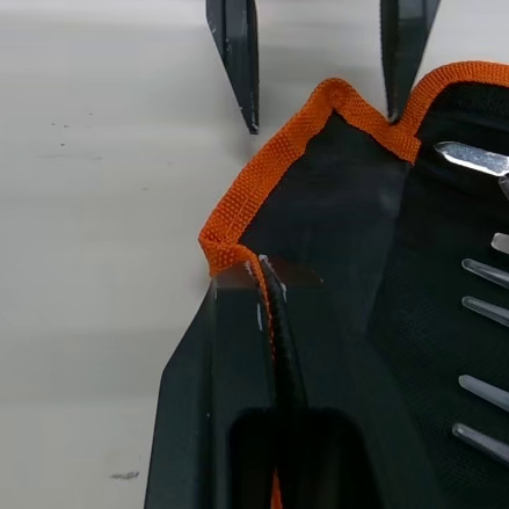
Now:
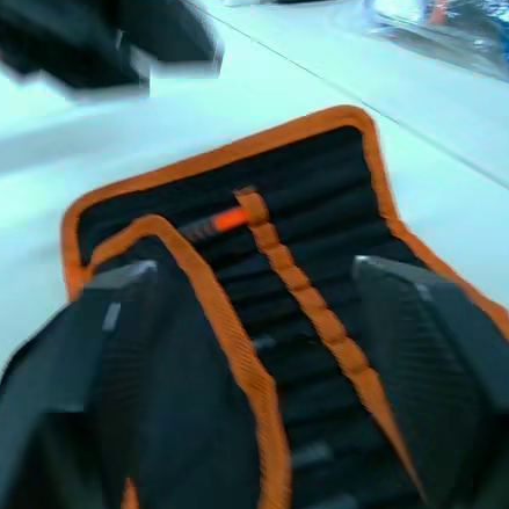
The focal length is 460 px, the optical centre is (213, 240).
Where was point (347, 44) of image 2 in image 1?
out of view
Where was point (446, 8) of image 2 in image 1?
out of view
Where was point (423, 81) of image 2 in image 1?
out of view
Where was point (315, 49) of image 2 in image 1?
out of view
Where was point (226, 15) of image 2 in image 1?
out of view
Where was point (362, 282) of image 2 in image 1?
on the gripper
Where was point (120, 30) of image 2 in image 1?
out of view
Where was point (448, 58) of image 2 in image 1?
out of view
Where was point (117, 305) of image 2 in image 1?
on the gripper
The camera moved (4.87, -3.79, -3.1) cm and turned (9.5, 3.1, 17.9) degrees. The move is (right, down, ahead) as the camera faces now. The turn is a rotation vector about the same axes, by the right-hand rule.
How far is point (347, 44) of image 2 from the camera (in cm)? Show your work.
Same point in image 1: out of view, so can't triangulate
Estimated depth ~ 46.2 cm
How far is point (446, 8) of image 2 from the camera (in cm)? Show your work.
Same point in image 1: out of view, so can't triangulate
Estimated depth ~ 40.1 cm
